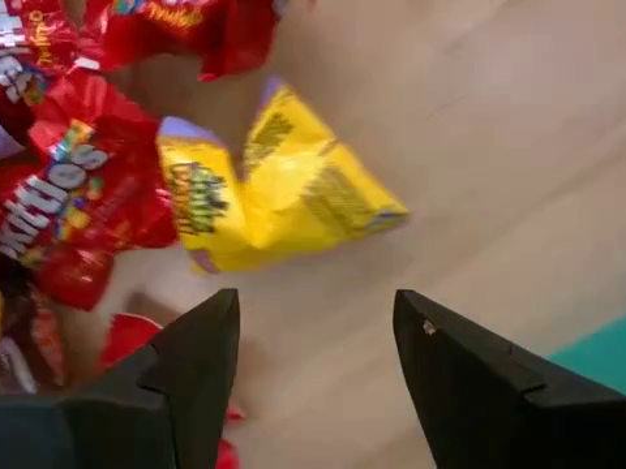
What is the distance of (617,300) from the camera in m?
0.17

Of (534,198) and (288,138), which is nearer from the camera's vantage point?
(288,138)

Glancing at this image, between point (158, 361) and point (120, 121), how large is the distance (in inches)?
3.51

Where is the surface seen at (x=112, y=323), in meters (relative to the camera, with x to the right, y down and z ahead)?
(-0.078, 0.035, 0.159)

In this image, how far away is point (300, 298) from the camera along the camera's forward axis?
0.17 meters

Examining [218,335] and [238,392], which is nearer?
[218,335]

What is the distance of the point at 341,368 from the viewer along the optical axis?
0.17m

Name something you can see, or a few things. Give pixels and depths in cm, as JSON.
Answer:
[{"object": "dark bar", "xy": [28, 341], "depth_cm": 14.7}]

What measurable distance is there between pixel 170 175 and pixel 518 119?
11.9cm

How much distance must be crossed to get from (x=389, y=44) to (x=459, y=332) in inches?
4.06

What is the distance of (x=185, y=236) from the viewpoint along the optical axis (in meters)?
0.13

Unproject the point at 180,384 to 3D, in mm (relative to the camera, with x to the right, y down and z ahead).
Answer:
(-19, 22, 60)

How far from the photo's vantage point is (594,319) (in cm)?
17.3

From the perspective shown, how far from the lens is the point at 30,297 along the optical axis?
14.4 centimetres

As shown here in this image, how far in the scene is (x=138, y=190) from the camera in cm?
13.6

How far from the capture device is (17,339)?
0.14m

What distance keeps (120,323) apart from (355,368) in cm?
9.5

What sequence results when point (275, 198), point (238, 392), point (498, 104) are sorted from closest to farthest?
point (275, 198)
point (498, 104)
point (238, 392)
